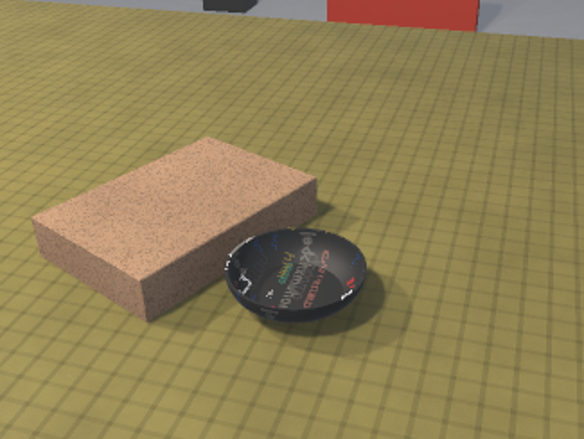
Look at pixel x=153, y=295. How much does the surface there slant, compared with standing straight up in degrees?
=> 0°
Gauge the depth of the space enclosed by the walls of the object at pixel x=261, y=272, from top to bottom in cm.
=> 2.0 centimetres
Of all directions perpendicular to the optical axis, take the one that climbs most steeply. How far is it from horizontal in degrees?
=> 59°
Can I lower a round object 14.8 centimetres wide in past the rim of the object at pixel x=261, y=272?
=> nope
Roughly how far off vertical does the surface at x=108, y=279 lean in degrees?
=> 0°
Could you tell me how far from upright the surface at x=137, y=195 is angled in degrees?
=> 90°
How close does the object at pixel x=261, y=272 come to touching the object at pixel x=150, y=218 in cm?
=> 1.1 centimetres
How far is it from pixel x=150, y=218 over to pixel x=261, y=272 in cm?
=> 8.5 centimetres
